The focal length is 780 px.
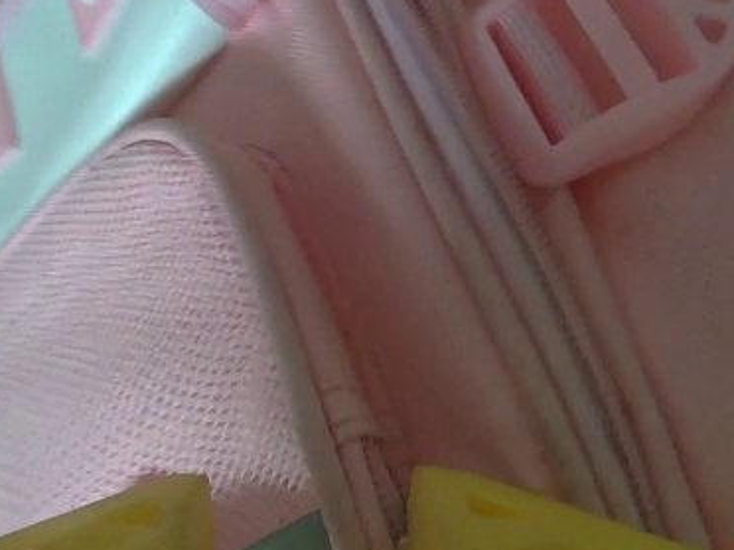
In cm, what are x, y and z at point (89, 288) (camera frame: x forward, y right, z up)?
(14.2, -5.2, -0.3)

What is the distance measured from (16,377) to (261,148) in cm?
7.0

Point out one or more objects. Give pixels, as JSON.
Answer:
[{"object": "bag", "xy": [490, 237]}]

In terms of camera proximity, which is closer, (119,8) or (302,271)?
(302,271)

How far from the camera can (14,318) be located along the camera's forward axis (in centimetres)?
15.7

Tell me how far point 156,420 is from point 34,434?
39 mm

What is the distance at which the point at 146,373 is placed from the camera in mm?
128

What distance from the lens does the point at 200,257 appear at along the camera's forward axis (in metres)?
0.123

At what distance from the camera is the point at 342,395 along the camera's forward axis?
10.7 centimetres

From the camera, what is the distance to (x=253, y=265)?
0.380ft

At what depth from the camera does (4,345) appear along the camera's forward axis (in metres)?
0.159

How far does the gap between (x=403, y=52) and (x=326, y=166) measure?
0.072ft

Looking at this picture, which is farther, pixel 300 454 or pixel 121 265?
pixel 121 265

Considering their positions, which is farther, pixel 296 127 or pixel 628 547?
pixel 296 127

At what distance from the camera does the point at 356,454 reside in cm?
10.4

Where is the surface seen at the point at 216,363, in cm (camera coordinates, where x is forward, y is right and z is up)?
(11.8, -2.3, -1.3)

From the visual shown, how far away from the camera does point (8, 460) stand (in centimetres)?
15.2
